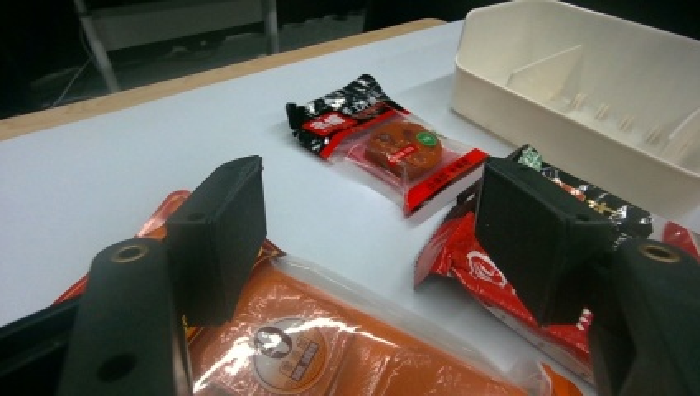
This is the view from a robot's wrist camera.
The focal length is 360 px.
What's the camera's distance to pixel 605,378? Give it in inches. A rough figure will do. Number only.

3

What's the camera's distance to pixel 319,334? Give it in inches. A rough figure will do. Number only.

7

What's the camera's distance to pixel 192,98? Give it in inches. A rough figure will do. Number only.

14

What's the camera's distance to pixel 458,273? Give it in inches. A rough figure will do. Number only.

7

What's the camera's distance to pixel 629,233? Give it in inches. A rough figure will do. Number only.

9

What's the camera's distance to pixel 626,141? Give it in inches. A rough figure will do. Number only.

14

